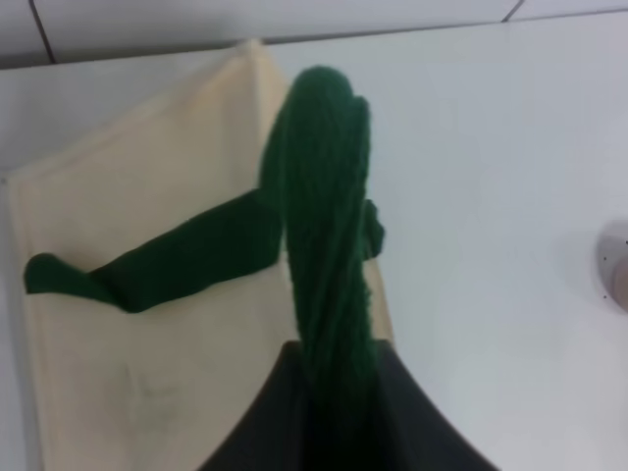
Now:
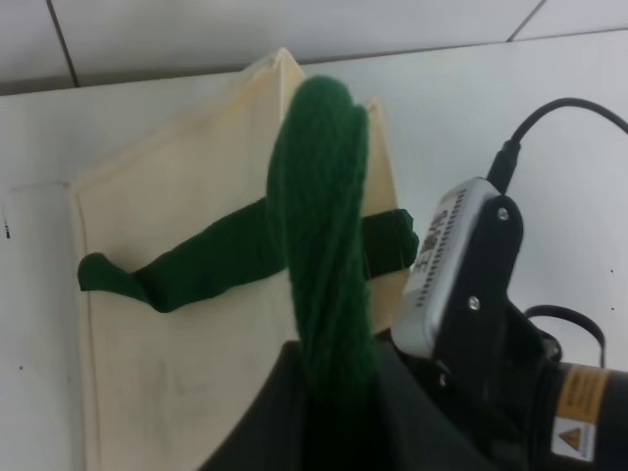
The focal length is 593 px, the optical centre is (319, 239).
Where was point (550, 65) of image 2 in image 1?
[546, 47]
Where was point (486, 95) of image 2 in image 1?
[479, 78]
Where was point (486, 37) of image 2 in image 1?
[480, 17]
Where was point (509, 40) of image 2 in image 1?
[505, 20]
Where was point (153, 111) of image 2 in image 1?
[133, 90]
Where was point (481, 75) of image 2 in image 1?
[475, 56]
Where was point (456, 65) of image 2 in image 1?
[450, 46]
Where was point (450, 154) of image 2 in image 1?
[442, 139]
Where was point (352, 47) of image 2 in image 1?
[342, 26]
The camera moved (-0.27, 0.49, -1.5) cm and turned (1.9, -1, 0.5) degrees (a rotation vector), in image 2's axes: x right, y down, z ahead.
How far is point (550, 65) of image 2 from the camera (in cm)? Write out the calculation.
Match in image 1: (546, 47)
Lens distortion: small
Corrected for the turn = (546, 47) rotated by (-1.9, 1, -0.5) degrees = (554, 65)
Disparity in x = 554 - 550 = 4 px, too small to triangulate
Depth ≈ 59.3 cm
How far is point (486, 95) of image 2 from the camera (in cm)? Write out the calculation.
Match in image 1: (479, 78)
Lens distortion: small
Corrected for the turn = (479, 78) rotated by (-1.9, 1, -0.5) degrees = (487, 97)
Disparity in y = 97 - 95 = 2 px, too small to triangulate
Depth ≈ 56.7 cm
